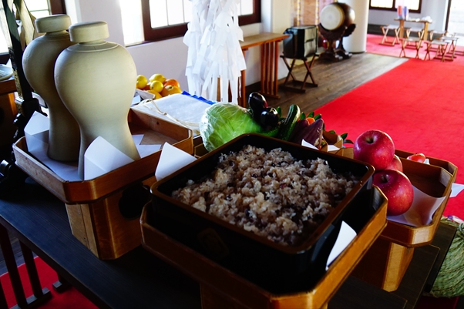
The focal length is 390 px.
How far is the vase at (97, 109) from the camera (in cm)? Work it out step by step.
Edges: (96, 21), (134, 160)
Physical span ≈ 29.0 cm
Span in the image = √((134 - 96)² + (160 - 21)²) = 144 px
Distance = focal length × physical span / span in the image = 390 × 29.0 / 144 = 78.5 cm
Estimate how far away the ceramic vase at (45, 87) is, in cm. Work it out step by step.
Edges: (44, 16), (55, 160)
Physical span ≈ 31.8 cm
Span in the image = √((55 - 44)² + (160 - 16)²) = 144 px
Distance = focal length × physical span / span in the image = 390 × 31.8 / 144 = 86.1 cm
